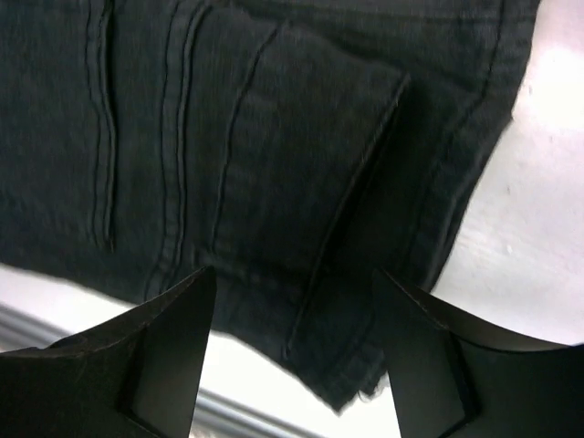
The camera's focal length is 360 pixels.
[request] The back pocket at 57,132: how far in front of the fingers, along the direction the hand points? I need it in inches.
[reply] Roughly 2.8 inches.
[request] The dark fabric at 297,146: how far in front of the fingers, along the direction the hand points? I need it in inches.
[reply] Roughly 1.7 inches.
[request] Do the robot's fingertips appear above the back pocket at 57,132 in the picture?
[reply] No.
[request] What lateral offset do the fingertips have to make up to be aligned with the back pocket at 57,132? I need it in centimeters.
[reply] About 11.7 centimeters to the left, I think.
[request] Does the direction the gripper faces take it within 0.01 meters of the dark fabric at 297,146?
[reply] No.
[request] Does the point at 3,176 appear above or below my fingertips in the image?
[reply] The point at 3,176 appears above the fingertips in the image.
